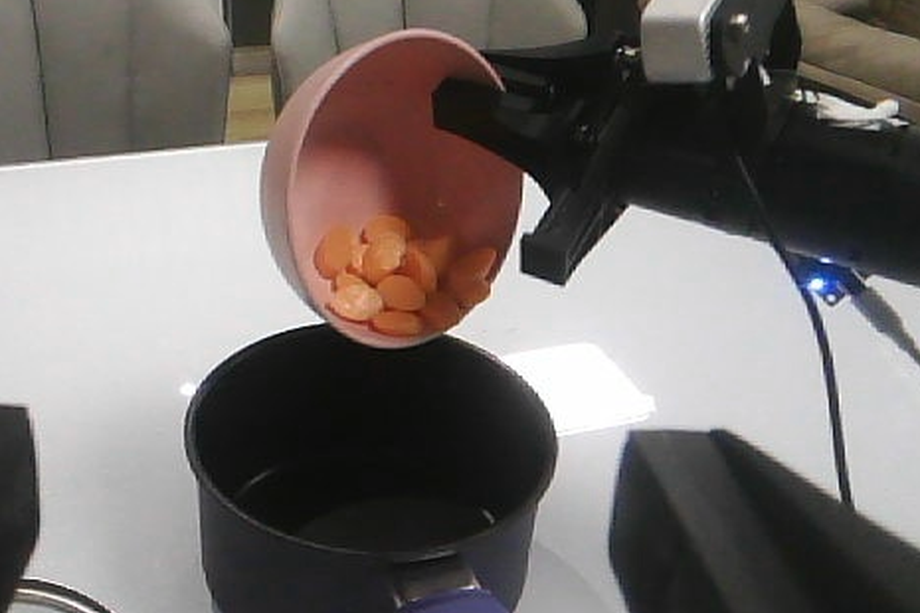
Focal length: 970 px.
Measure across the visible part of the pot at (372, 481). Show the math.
Actual size ≈ 14.5 cm
Edges: (208, 581), (532, 537)
Size in the image = √((532 - 208)² + (581 - 537)²) = 327 px
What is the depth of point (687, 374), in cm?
62.9
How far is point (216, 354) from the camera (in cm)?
63.7
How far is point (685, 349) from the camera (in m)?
0.657
